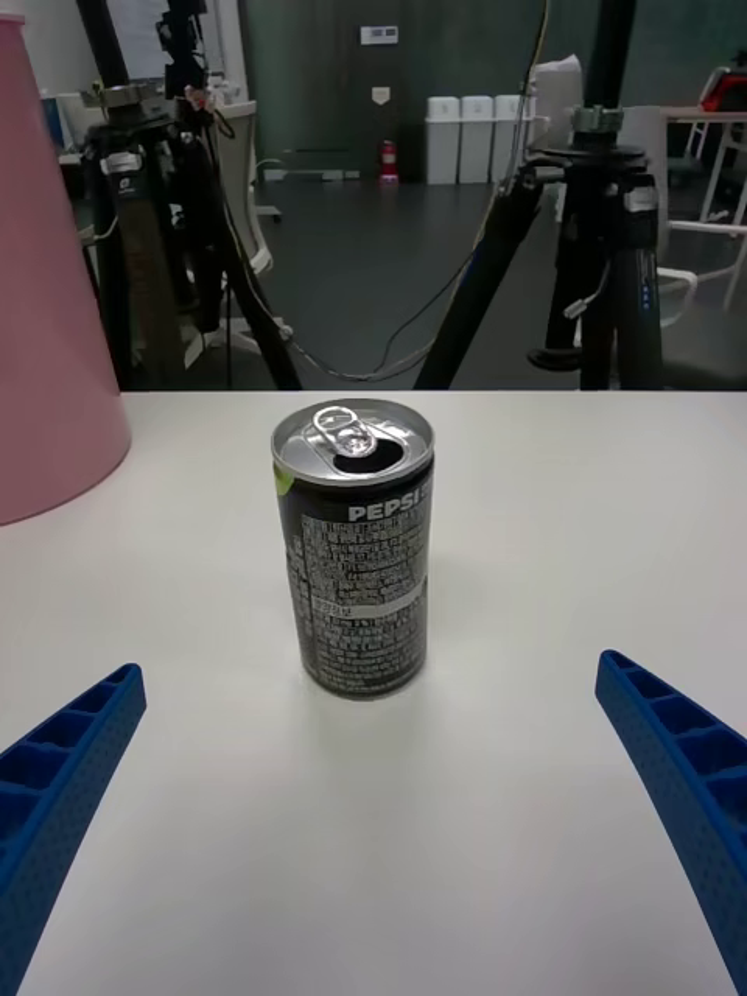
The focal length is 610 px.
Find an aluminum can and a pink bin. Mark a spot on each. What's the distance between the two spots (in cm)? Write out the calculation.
Aluminum can: at (355, 568), depth ≈ 19.5 cm
Pink bin: at (44, 313), depth ≈ 29.8 cm
Difference across the image ≈ 19.3 cm
Depth difference = 29.8 − 19.5 = 10.3 cm
Total distance = √(difference across the image² + depth difference²) = √(19.3² + 10.3²) = 21.9 cm
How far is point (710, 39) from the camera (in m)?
4.569
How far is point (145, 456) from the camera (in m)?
0.386
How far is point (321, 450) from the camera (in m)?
0.193
